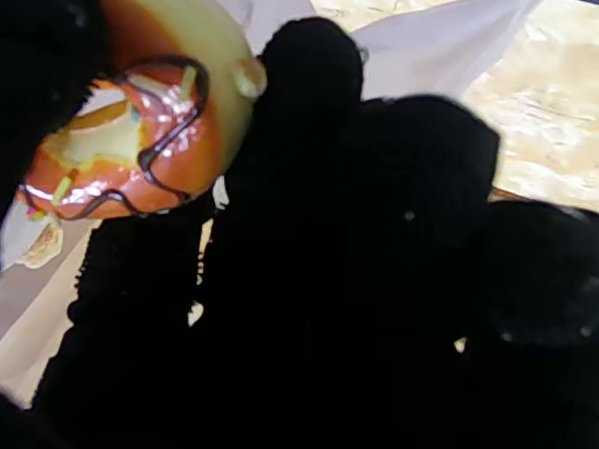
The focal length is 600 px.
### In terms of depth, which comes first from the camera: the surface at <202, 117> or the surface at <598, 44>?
surface at <202, 117>

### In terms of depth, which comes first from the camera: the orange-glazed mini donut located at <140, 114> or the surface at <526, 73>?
orange-glazed mini donut located at <140, 114>

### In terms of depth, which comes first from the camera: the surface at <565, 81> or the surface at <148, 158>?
surface at <148, 158>

